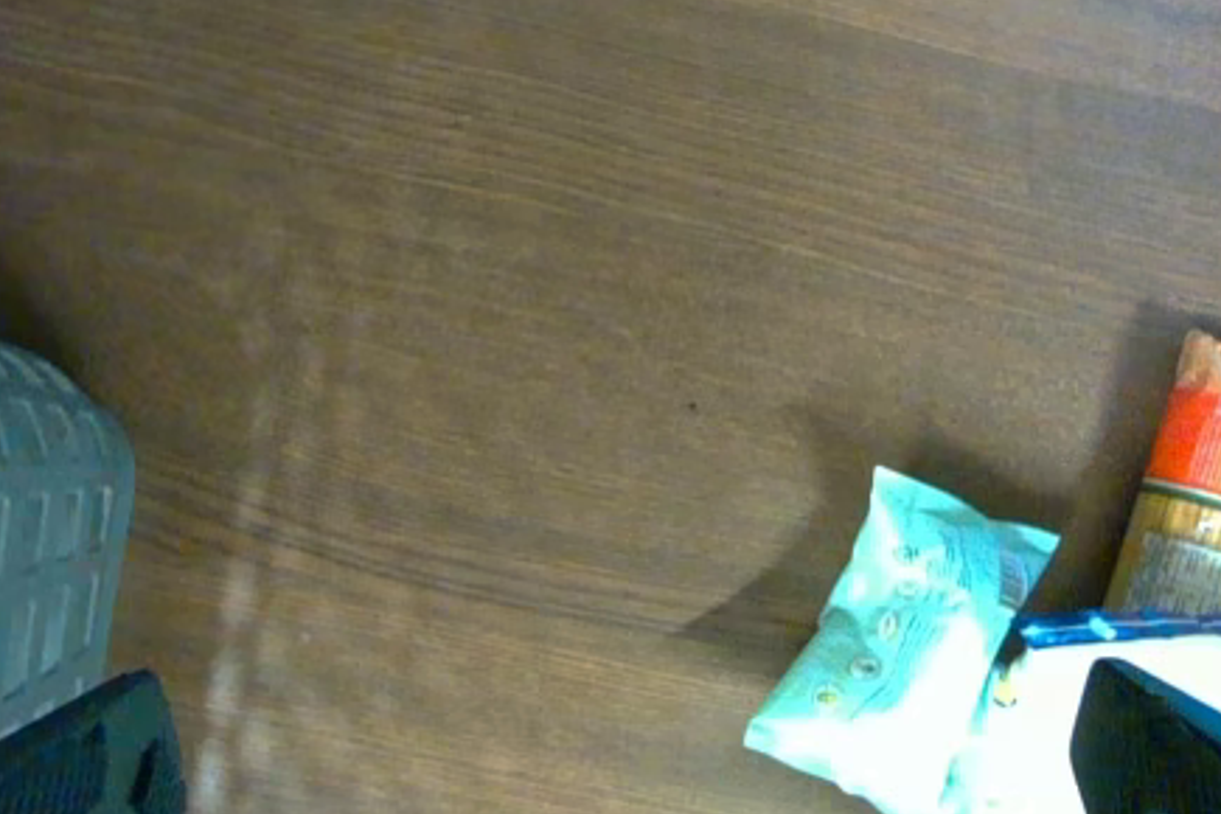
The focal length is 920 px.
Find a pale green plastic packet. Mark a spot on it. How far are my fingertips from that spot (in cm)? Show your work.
Where the fingertips would meet: pixel (624, 718), depth ≈ 9.5 cm
Pale green plastic packet: pixel (863, 719), depth ≈ 33.2 cm
Forward = object depth - fingertip depth = 33.2 - 9.5 = 23.7 cm
Right of the fingertips ≈ 8.5 cm
Down from the fingertips ≈ 8.5 cm
Total distance = √(forward² + right² + down²) = √(23.7² + 8.5² + 8.5²) = 26.6 cm
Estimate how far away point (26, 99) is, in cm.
37.1
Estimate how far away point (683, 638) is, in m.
0.37
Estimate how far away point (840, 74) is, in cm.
38.9
